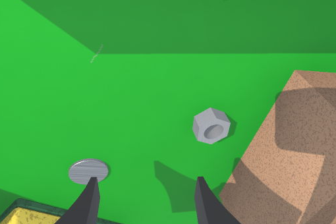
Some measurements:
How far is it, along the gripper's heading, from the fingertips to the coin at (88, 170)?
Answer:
3.5 cm.
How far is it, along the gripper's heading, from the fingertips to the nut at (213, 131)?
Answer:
4.5 cm.
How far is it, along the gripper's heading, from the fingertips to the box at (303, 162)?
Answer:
1.6 cm.
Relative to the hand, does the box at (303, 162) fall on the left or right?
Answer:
Right.
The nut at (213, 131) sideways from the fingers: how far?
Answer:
4.1 cm right.
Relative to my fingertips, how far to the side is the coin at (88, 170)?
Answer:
3.8 cm left.
